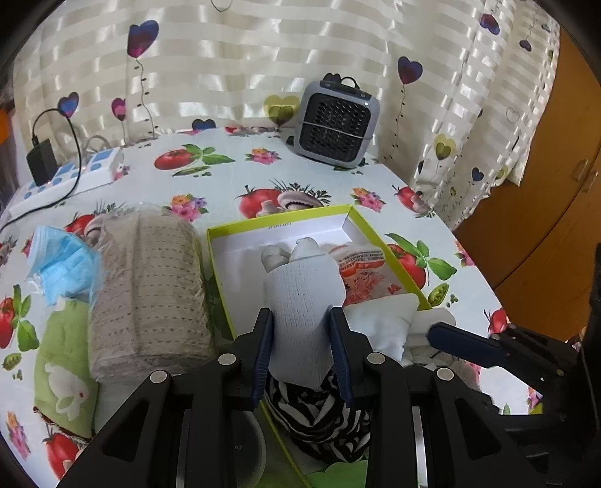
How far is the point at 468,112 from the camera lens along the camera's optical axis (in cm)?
39.7

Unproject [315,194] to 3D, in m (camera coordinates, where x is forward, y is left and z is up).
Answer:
(0.296, -0.020, 0.080)

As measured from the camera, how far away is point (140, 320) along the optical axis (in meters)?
0.092

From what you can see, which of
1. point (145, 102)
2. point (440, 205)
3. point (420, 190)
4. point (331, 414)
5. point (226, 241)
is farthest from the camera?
point (440, 205)

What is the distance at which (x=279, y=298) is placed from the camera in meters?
0.116

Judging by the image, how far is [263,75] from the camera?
0.314 m

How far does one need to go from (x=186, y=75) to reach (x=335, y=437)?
471 mm

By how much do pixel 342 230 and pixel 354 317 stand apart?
0.127 m

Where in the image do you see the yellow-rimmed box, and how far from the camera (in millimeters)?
(241, 261), 199 millimeters

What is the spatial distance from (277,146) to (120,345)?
0.375 meters

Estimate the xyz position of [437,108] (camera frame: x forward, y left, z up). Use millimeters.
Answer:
(337, -279, 297)

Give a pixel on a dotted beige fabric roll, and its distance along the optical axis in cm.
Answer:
(150, 293), 10.4 cm

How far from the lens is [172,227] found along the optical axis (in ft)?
0.467

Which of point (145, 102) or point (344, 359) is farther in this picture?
point (145, 102)

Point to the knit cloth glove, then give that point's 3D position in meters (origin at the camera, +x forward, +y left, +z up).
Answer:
(304,297), at (0.112, -0.002, -0.021)

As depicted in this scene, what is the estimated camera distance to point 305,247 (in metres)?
0.123

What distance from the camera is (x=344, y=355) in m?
0.080

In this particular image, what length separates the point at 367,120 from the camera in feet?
0.940

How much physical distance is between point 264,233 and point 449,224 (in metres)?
0.856

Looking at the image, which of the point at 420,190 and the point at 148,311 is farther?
the point at 420,190
